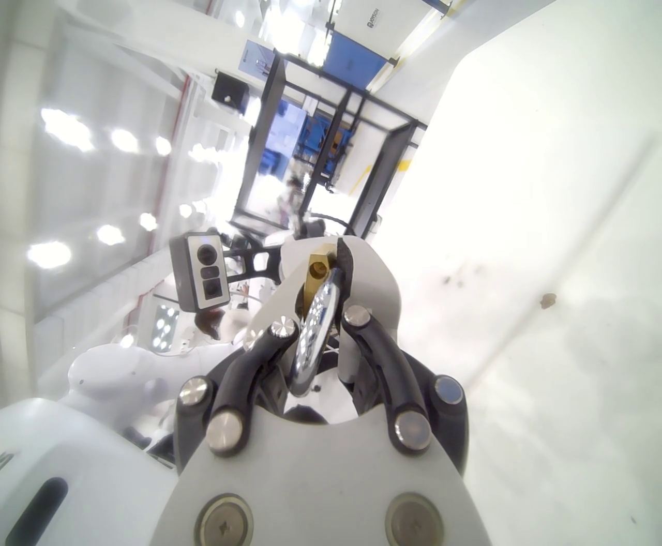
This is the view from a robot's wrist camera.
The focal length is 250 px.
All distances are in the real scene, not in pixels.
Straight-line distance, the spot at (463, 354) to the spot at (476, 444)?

About 83 mm.

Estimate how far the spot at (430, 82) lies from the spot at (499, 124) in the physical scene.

About 2751 mm.

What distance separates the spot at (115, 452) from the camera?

About 274 mm.

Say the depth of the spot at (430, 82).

About 2377 mm.

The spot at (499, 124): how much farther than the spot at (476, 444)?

About 102 mm.

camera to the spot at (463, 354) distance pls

About 263 mm.

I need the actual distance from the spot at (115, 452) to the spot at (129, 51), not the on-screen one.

About 5207 mm.

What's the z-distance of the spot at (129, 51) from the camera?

About 3349 mm.

